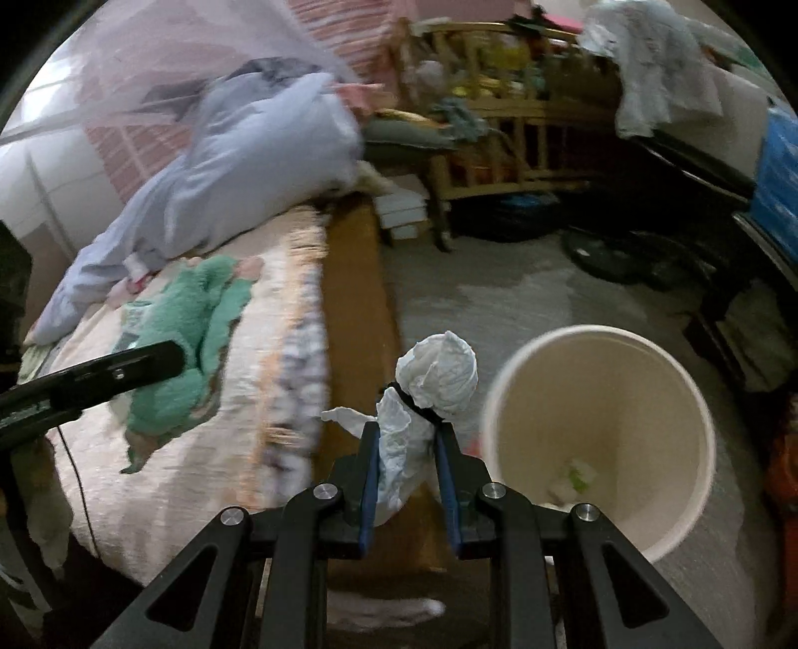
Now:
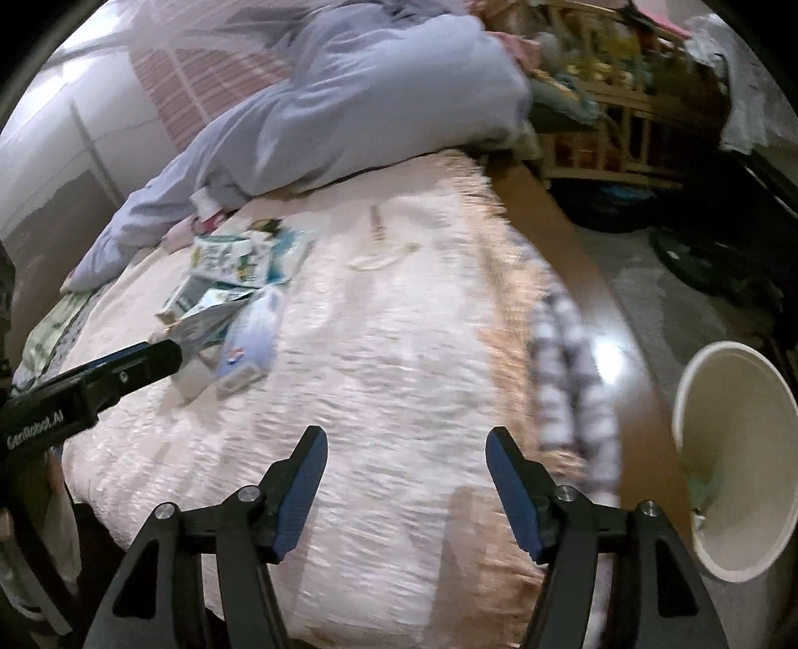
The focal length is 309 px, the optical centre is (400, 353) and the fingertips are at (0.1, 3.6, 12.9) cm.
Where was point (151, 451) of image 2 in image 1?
[99, 461]
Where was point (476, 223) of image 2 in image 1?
[289, 272]
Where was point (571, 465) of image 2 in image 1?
[281, 437]
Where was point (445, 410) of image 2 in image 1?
[231, 409]
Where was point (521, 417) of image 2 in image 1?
[265, 408]
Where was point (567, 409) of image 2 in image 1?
[290, 401]
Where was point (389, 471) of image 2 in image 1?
[204, 448]
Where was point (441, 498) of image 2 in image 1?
[224, 462]
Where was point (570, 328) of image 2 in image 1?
[308, 344]
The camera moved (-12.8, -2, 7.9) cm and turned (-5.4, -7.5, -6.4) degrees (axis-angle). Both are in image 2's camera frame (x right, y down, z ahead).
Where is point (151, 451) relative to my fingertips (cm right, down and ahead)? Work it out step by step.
Same point in image 1: (99, 461)
Lens distortion: too large to triangulate
Depth ≈ 20.9 cm
Right of the camera ≈ -23.6 cm
Down from the camera ≈ 9.2 cm
Offset = (right, down, depth) − fingertips = (-23.6, 9.2, 20.9) − (0.1, 3.6, 12.9) = (-23.7, 5.6, 8.0) cm
Would closing now pinch that exact spot? no
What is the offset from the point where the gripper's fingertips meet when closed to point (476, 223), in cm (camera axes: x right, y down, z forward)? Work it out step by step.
Same point in image 1: (289, 272)
Lens distortion: too large to triangulate
Depth ≈ 23.1 cm
Right of the camera ≈ 6.2 cm
Down from the camera ≈ -10.5 cm
Offset = (right, down, depth) − fingertips = (6.2, -10.5, 23.1) − (0.1, 3.6, 12.9) = (6.1, -14.1, 10.2) cm
Would closing now pinch that exact spot? no
